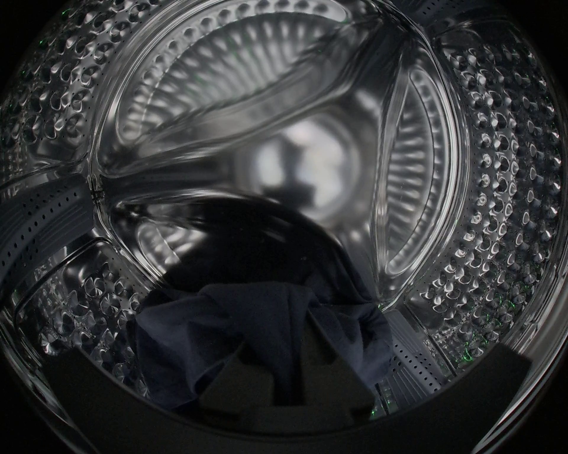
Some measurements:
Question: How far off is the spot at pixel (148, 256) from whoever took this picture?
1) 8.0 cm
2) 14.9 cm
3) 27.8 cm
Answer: 2

